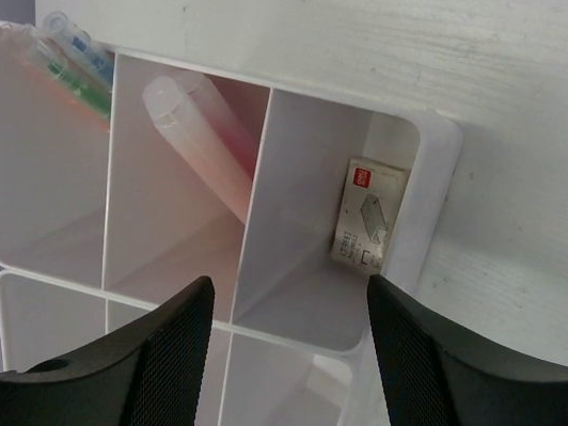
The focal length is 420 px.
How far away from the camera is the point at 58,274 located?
175 mm

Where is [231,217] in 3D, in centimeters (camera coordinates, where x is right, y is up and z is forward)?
(-2.7, -0.2, 22.1)

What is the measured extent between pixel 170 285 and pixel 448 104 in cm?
14.8

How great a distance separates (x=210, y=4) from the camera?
0.255 metres

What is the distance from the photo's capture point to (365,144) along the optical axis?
21.0 cm

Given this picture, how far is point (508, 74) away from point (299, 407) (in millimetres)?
211

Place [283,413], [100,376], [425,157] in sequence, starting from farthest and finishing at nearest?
[283,413], [425,157], [100,376]

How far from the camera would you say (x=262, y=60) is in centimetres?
24.3

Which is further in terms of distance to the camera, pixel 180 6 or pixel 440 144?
pixel 180 6

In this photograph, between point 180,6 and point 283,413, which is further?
point 180,6

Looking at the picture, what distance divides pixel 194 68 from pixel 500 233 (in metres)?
0.149

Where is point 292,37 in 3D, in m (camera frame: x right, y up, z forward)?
(0.004, 0.095, 0.230)

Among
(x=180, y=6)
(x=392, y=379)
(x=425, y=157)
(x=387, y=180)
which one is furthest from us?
(x=180, y=6)

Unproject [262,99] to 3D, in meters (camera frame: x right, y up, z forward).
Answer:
(-0.008, 0.040, 0.148)

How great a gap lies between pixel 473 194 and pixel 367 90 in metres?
0.073

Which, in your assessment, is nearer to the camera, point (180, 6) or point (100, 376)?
point (100, 376)

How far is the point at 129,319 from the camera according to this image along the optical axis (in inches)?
7.17

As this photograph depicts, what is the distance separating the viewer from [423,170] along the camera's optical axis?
0.137 metres

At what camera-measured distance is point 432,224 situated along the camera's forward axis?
7.67 inches

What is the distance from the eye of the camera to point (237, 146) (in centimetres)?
15.7

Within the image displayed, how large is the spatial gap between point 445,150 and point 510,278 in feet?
0.249

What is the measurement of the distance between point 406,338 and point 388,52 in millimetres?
152

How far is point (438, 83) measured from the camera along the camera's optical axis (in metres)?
0.192
